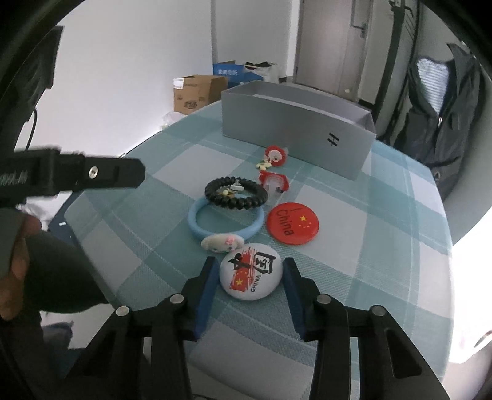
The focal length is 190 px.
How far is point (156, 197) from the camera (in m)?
0.165
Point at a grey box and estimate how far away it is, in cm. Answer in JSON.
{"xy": [323, 130], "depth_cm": 17.1}
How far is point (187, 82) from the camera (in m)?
0.769
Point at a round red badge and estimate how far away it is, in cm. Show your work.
Location: (291, 222)
Edges: (266, 223), (318, 223)
Size in the image = 318 - 266 = 52 px
Actual size: about 4.2 cm
Distance = focal length * actual size / size in the image = 190 * 4.2 / 52 = 15.3 cm
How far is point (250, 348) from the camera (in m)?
0.092
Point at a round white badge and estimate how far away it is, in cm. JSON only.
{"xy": [251, 270], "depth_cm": 11.5}
